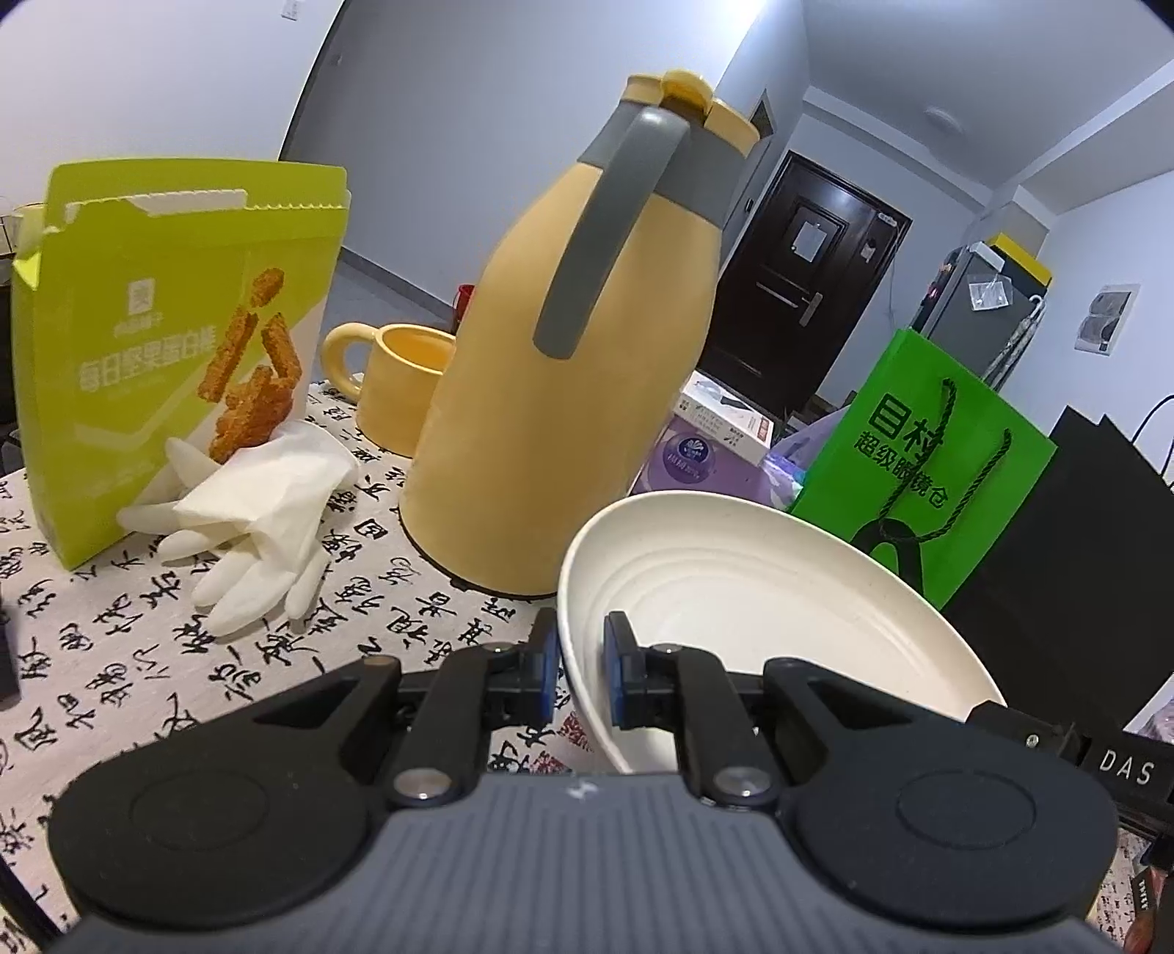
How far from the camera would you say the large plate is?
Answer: 0.230 m
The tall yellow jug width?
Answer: 0.131 m
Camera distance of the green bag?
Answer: 0.401 m
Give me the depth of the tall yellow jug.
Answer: 0.256 m
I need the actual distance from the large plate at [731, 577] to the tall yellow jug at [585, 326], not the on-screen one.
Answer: 0.135 m
